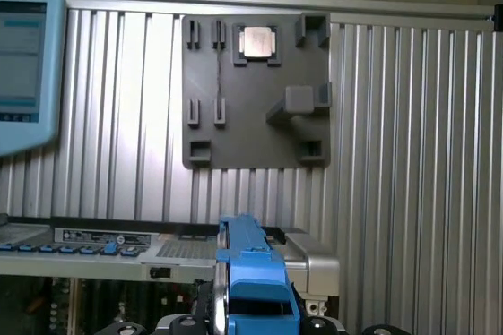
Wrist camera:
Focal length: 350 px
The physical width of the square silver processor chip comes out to 1.9 inches.
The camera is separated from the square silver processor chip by 19.0 inches.
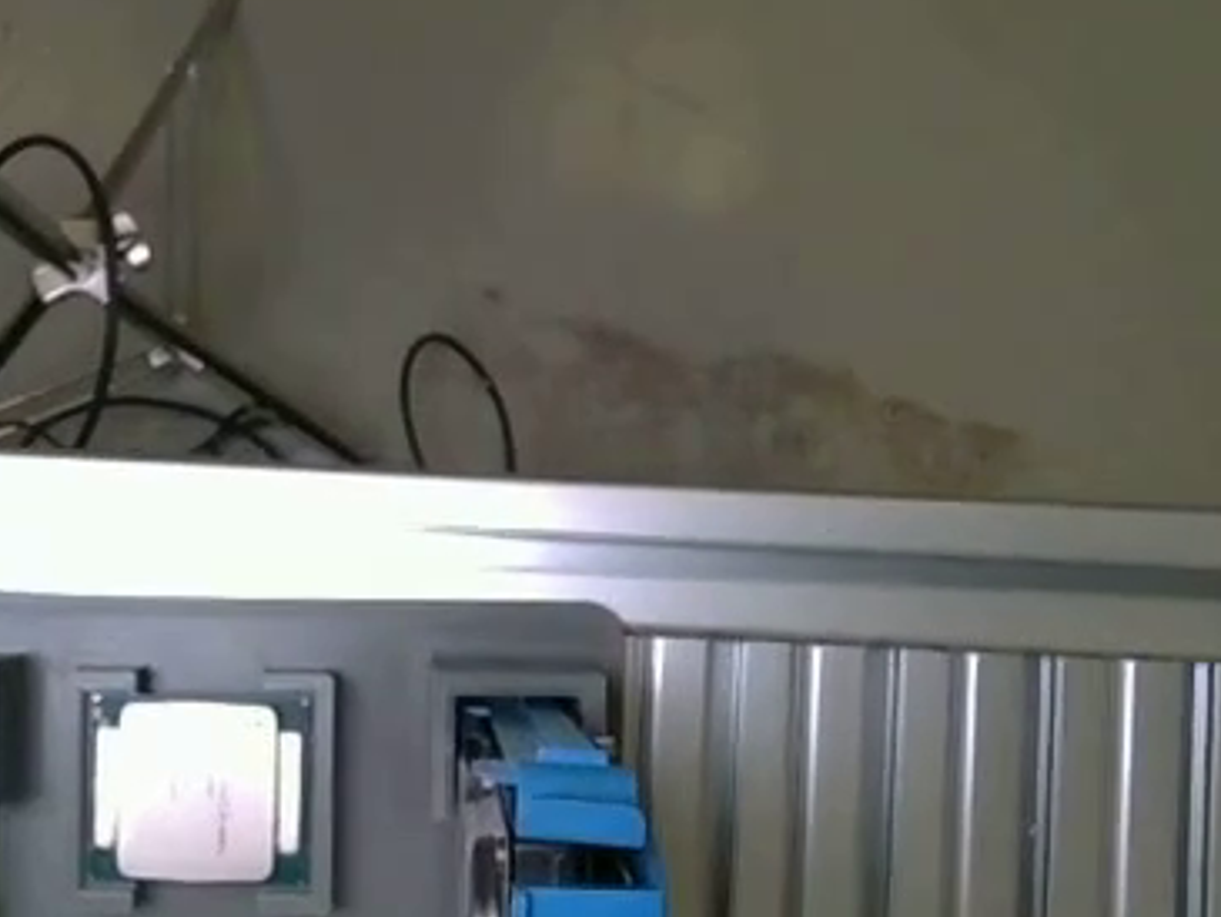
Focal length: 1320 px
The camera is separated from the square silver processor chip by 12.1 inches.
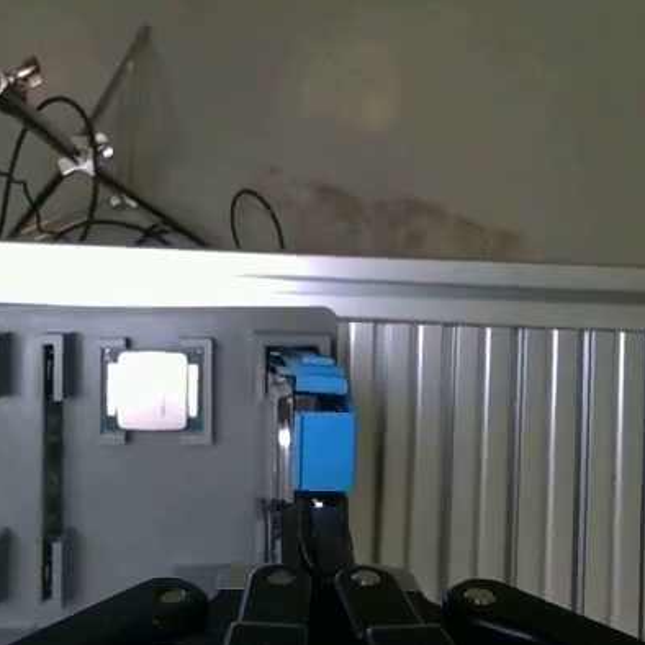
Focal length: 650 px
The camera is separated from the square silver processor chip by 13.6 inches.
